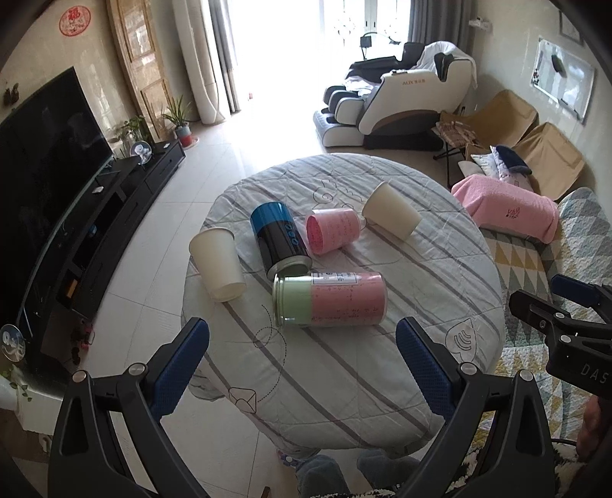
**How much greater is the camera distance to point (431, 216) than to point (293, 436)? Give it in cm.**
17.5 cm.

**Depth reading at point (221, 220)? Give it in cm.**
41.8 cm.

**Is point (262, 100) at less than 600 cm from the camera?**
Yes.

**If I'm looking through this camera, how far away is point (292, 373)? Give it in cm.**
26.7 cm.

**What is the distance between the camera and point (252, 140)? Give it in cm.**
194.0 cm.

**Determine whether point (256, 222) is located at a distance greater than 72 cm from the camera.**
No.

